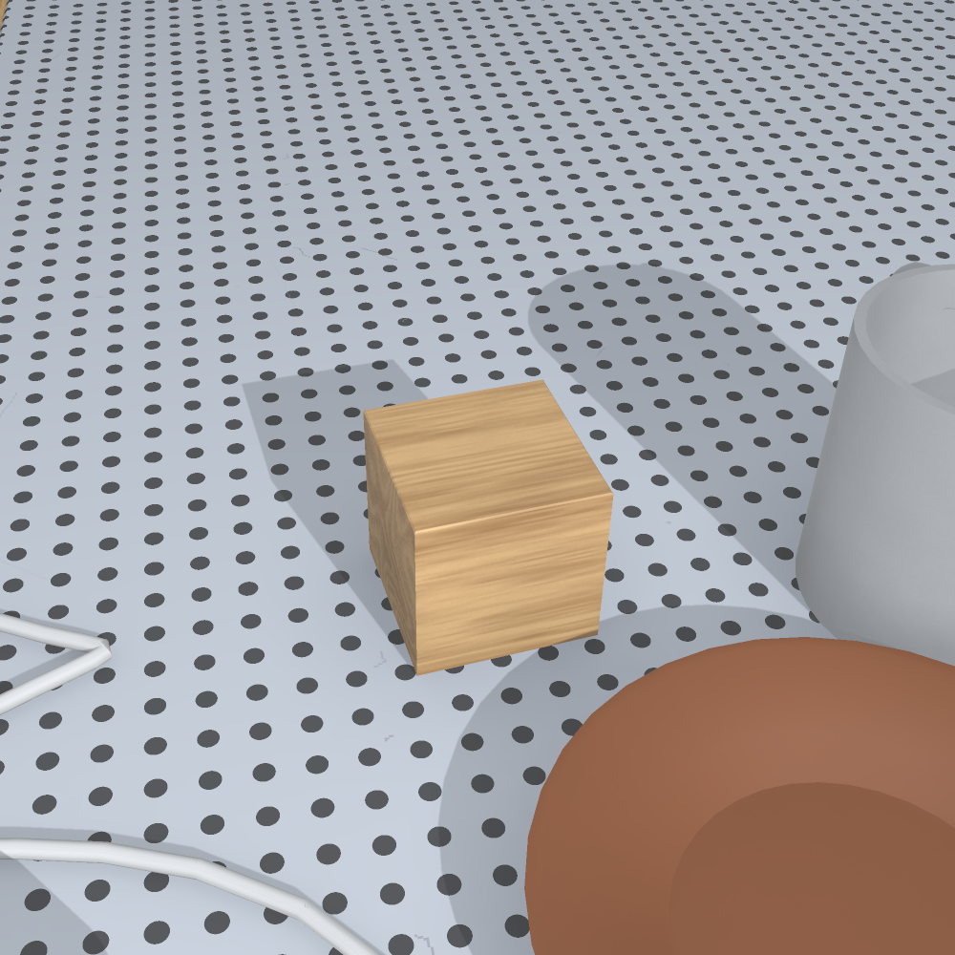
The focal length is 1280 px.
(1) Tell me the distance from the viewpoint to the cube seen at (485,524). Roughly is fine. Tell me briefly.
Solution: Depth: 13 inches.
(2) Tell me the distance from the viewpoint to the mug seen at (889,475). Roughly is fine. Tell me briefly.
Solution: Depth: 13 inches.
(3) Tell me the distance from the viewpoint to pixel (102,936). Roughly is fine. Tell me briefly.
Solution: Depth: 11 inches.
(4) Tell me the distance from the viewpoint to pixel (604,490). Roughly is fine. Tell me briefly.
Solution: Depth: 13 inches.
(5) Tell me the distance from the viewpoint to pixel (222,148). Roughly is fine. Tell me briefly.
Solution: Depth: 23 inches.
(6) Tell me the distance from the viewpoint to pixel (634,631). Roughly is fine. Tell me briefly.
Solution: Depth: 14 inches.
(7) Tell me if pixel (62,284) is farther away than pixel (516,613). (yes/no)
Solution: Yes.
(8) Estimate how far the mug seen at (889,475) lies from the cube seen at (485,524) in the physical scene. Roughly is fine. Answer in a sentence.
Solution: It comes to 4 inches.
